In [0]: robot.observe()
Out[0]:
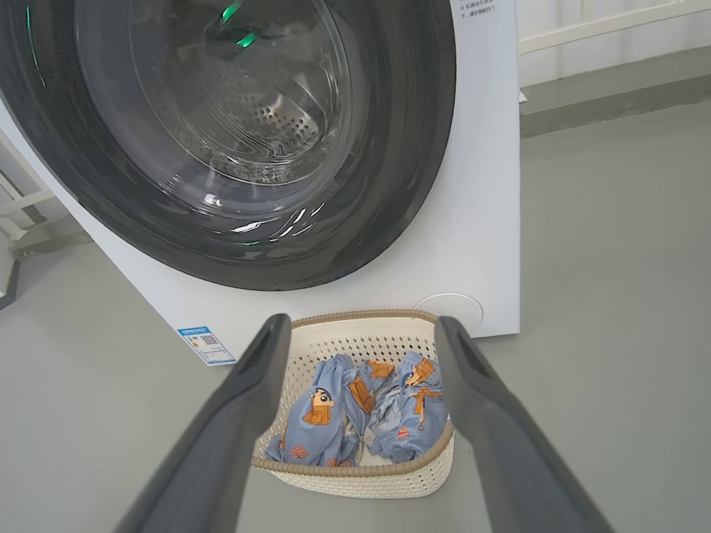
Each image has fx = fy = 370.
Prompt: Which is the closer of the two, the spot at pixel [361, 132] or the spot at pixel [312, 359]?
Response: the spot at pixel [361, 132]

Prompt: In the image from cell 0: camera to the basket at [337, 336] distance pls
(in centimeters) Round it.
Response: 57 cm

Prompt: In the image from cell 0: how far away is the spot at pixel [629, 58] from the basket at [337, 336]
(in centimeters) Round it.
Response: 135 cm

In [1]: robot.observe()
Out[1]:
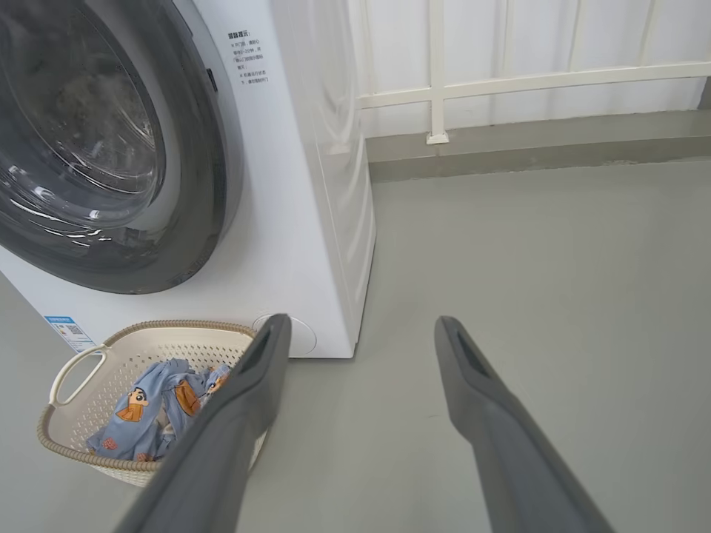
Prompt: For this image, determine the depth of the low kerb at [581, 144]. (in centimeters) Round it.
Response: 106 cm

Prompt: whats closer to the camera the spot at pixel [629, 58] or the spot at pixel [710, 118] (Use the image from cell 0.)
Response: the spot at pixel [710, 118]

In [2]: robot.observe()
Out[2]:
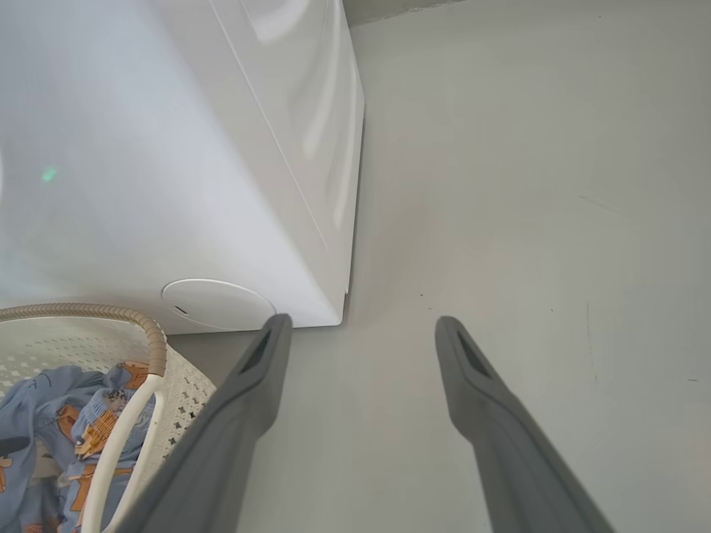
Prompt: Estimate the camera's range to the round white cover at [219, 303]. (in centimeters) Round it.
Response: 35 cm

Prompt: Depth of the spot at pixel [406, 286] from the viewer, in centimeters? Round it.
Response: 41 cm

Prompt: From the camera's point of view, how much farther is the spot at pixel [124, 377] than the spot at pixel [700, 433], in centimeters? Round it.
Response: 12 cm

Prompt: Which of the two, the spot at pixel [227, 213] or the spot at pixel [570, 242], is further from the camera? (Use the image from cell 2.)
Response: the spot at pixel [570, 242]

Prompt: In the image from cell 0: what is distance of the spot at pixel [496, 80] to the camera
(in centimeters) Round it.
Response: 35 cm

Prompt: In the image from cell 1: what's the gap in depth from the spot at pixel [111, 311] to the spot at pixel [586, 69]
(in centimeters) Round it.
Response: 43 cm

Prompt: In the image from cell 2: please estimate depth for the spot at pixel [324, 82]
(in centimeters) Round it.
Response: 37 cm

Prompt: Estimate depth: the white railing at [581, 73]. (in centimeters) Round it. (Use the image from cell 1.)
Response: 105 cm

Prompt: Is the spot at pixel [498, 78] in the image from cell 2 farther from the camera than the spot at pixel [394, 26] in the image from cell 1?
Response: no

